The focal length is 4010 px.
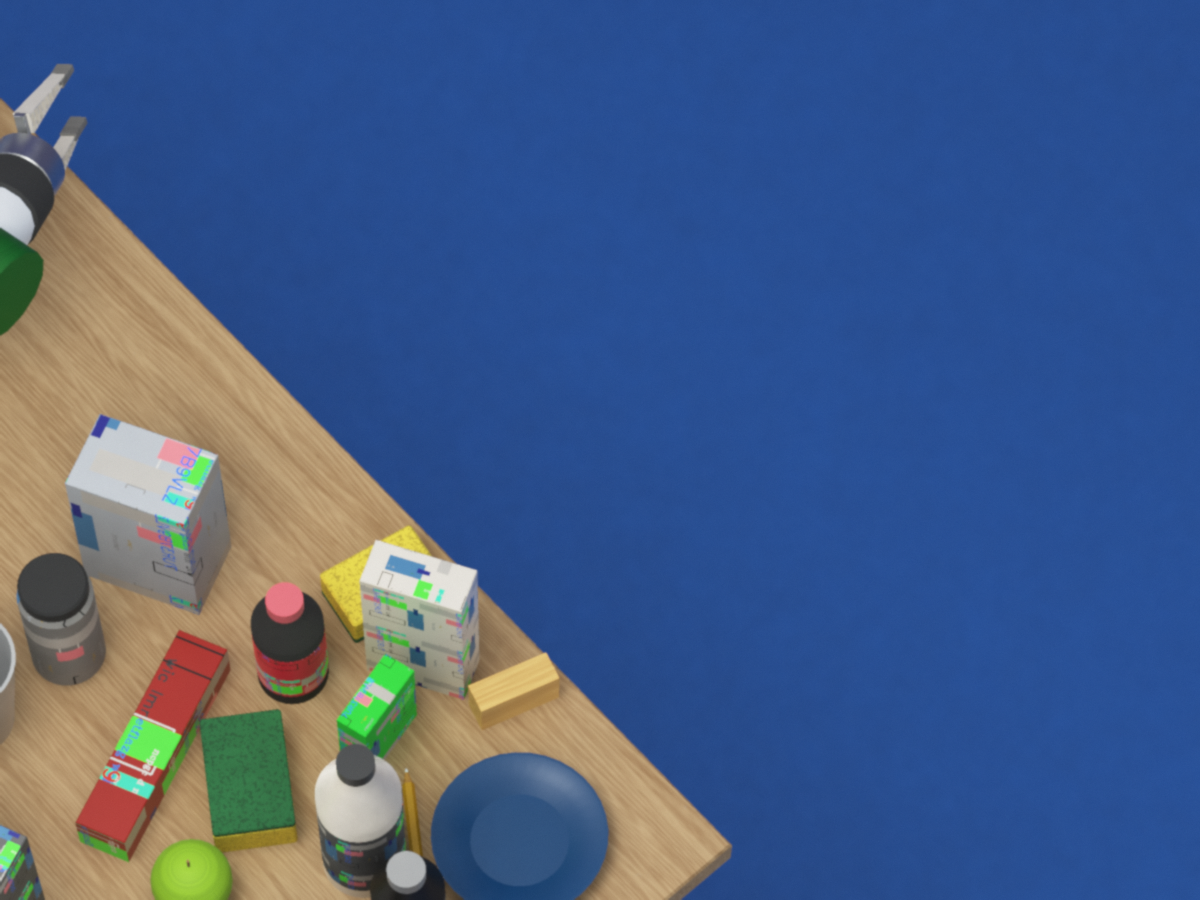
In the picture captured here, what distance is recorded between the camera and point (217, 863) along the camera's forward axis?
315.5cm

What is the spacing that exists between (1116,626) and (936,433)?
292mm

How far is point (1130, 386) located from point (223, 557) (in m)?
1.369

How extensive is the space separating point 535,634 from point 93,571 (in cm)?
96.0

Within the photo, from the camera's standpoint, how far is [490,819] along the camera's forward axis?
3.228 meters

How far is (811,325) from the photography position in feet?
14.389

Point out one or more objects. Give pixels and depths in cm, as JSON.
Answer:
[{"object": "sponge", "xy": [248, 781], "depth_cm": 320.1}, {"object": "plate", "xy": [519, 830], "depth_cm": 322.4}]

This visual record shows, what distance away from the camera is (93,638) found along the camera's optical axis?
3.233 meters

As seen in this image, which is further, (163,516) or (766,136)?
(766,136)

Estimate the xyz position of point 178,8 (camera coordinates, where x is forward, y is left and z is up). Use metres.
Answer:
(4.568, 0.481, 0.504)

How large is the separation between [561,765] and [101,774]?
14.53 inches

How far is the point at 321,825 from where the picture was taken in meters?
3.109

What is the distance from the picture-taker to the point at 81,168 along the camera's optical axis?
14.652 feet

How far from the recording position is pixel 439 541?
4.254 meters

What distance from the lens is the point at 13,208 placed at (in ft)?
10.751

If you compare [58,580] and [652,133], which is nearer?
[58,580]

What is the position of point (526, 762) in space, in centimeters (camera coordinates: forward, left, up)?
(324.0, 5.9, -25.3)

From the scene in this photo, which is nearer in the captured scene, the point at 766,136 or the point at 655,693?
the point at 655,693
